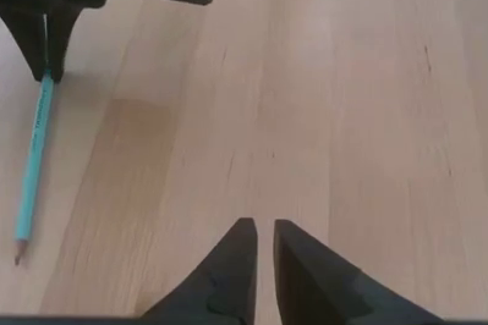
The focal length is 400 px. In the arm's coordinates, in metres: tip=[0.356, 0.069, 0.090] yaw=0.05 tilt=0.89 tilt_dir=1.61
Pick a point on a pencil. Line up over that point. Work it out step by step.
Pencil: pixel (25, 222)
Going straight down, the gripper lands at: (244, 317)
Offset right in the picture ≈ -0.116 m
Offset up in the picture ≈ 0.045 m
Picture right, in the arm's axes = (cos(yaw), sin(yaw)) = (cos(0.05), sin(0.05)) = (0.999, 0.050)
Picture up, in the arm's axes = (-sin(yaw), cos(yaw)) = (-0.050, 0.999)
Move = offset right × picture right + offset up × picture up = -0.116 × (0.999, 0.050) + 0.045 × (-0.050, 0.999) = (-0.118, 0.039) m
Target = tip + move = (0.356, 0.069) + (-0.118, 0.039) = (0.238, 0.108) m
Distance to move = √((-0.118)² + 0.039²) = 0.124 m
Lined up before the move (within 0.02 m)? 0.124 ≥ 0.02, so no
